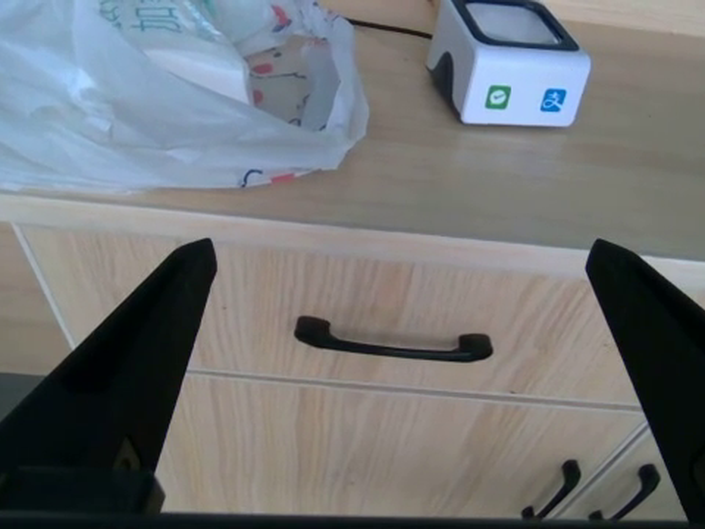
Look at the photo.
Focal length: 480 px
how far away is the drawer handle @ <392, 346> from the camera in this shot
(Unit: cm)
The drawer handle @ <392, 346> appears at a camera distance of 29.1 centimetres.
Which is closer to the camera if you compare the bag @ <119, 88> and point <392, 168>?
Of point <392, 168> and the bag @ <119, 88>, the one nearer the lens is the bag @ <119, 88>.
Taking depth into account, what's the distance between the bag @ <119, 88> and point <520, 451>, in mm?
The estimated distance from point <520, 451> to the bag @ <119, 88> is 360 millimetres.
